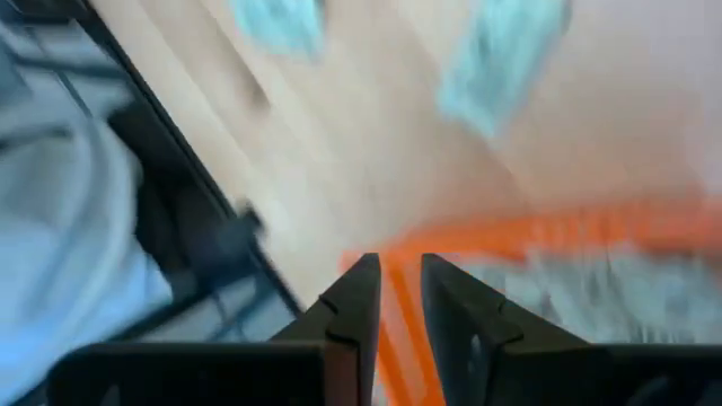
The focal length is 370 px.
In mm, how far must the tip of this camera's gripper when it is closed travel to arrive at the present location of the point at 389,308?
128

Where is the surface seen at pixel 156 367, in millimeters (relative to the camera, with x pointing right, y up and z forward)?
(-20, -16, 35)

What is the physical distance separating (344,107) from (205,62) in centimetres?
10.9

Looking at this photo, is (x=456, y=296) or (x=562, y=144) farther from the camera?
(x=562, y=144)

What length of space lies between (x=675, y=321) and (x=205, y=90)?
0.288 m

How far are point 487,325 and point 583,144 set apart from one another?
119mm

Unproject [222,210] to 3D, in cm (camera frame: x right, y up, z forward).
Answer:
(-10.9, -0.4, 28.3)

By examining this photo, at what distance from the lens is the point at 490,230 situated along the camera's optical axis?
183 mm

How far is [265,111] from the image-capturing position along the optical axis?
0.228 metres

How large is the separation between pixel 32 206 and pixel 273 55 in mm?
445

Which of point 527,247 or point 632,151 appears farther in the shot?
point 527,247

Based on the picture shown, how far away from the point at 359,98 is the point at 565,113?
0.319ft

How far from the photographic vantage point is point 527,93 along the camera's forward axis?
0.152 meters

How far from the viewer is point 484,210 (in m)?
0.180

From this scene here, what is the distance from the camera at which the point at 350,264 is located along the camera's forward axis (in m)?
0.241

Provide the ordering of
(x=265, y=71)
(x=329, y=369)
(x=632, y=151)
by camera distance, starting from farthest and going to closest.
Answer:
(x=265, y=71), (x=632, y=151), (x=329, y=369)

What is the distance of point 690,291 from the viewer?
0.488 feet

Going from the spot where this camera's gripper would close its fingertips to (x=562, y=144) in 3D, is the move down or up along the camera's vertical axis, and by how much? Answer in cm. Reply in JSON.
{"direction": "up", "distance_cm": 4.4}

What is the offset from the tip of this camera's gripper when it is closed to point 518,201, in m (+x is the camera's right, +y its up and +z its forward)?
(0.062, 0.020, 0.061)

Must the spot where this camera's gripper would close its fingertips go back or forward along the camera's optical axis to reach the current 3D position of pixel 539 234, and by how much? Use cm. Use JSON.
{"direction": "forward", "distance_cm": 6.2}

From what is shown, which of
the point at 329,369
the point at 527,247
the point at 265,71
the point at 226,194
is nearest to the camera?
the point at 329,369

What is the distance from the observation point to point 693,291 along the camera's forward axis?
0.149m

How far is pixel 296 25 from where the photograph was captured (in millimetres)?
189

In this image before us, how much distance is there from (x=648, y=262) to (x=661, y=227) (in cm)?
1.7

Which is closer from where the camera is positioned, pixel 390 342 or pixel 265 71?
pixel 265 71

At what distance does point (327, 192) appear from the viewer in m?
0.227

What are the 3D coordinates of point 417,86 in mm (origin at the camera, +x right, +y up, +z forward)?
(26, 57, 174)
